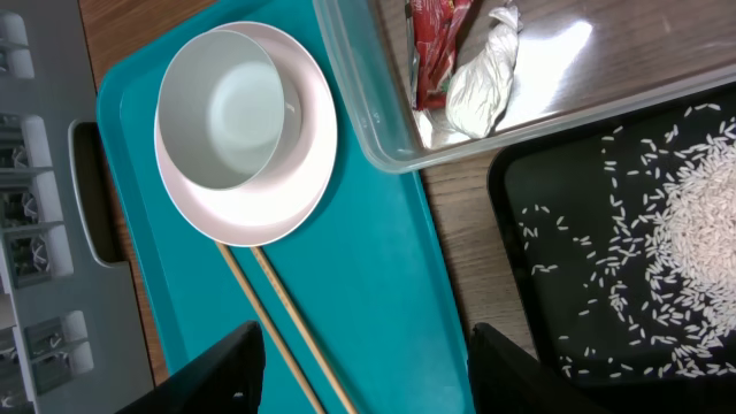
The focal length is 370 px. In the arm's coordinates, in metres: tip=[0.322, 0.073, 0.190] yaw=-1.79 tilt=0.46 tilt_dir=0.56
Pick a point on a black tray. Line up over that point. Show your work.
Black tray: at (545, 173)
Spot straight below the gripper: (452, 225)
Error right in the picture ≈ 0.062 m
Error up in the picture ≈ 0.039 m
Picture right, in the arm's axes = (cos(yaw), sin(yaw)) = (cos(-1.79), sin(-1.79)) = (-0.217, -0.976)
Picture up, in the arm's axes = (-sin(yaw), cos(yaw)) = (0.976, -0.217)
Move = error right × picture right + error up × picture up = 0.062 × (-0.217, -0.976) + 0.039 × (0.976, -0.217) = (0.025, -0.069) m
Goal = tip + move = (0.322, 0.073) + (0.025, -0.069) = (0.347, 0.004) m
Length of the move = √(0.025² + (-0.069)²) = 0.073 m
Lined up before the move (within 0.02 m)? 0.073 ≥ 0.02, so no
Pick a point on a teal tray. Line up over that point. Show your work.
Teal tray: at (359, 263)
Spot straight below the gripper: (452, 225)
Error right in the picture ≈ -0.074 m
Error up in the picture ≈ -0.037 m
Picture right, in the arm's axes = (cos(yaw), sin(yaw)) = (cos(-1.79), sin(-1.79)) = (-0.217, -0.976)
Picture up, in the arm's axes = (-sin(yaw), cos(yaw)) = (0.976, -0.217)
Move = error right × picture right + error up × picture up = -0.074 × (-0.217, -0.976) + (-0.037) × (0.976, -0.217) = (-0.020, 0.080) m
Goal = tip + move = (0.322, 0.073) + (-0.020, 0.080) = (0.302, 0.153) m
Length of the move = √((-0.020)² + 0.080²) = 0.082 m
Lined up before the move (within 0.02 m)? 0.082 ≥ 0.02, so no
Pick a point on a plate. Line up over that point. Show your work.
Plate: at (244, 216)
Spot straight below the gripper: (452, 225)
Error right in the picture ≈ -0.182 m
Error up in the picture ≈ -0.003 m
Picture right, in the arm's axes = (cos(yaw), sin(yaw)) = (cos(-1.79), sin(-1.79)) = (-0.217, -0.976)
Picture up, in the arm's axes = (-sin(yaw), cos(yaw)) = (0.976, -0.217)
Move = error right × picture right + error up × picture up = -0.182 × (-0.217, -0.976) + (-0.003) × (0.976, -0.217) = (0.037, 0.178) m
Goal = tip + move = (0.322, 0.073) + (0.037, 0.178) = (0.359, 0.251) m
Length of the move = √(0.037² + 0.178²) = 0.182 m
Lined up before the move (within 0.02 m)? 0.182 ≥ 0.02, so no
